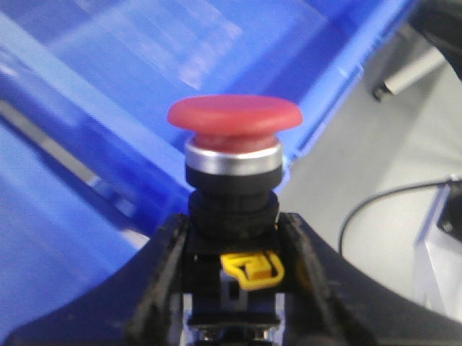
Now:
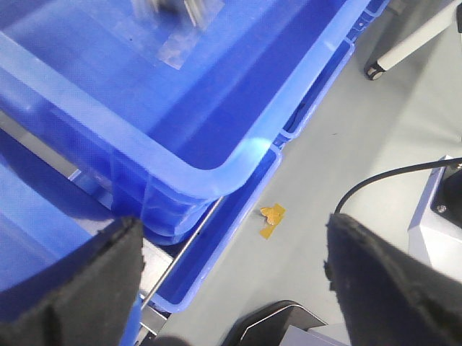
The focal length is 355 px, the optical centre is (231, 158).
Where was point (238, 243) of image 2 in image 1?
hidden
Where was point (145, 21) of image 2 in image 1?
[168, 44]
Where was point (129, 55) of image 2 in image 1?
[152, 74]
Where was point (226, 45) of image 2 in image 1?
[241, 67]
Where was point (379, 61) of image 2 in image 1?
[386, 83]
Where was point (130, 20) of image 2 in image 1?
[153, 43]
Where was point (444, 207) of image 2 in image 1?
[450, 227]
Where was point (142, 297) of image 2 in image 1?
hidden
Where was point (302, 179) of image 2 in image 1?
[309, 196]
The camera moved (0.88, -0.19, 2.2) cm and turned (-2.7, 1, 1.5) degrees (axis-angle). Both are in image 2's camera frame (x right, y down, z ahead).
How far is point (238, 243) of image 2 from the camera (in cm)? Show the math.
Match in image 1: hidden, so can't triangulate
Depth ~ 124.3 cm
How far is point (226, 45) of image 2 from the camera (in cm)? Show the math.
Match in image 1: (241, 67)
Lens distortion: small
With the camera's turn undone = (241, 67) rotated by (2.7, -1, -1.5) degrees = (232, 49)
Shift in x = 232 - 226 = 6 px, too small to triangulate
Depth ~ 45.5 cm
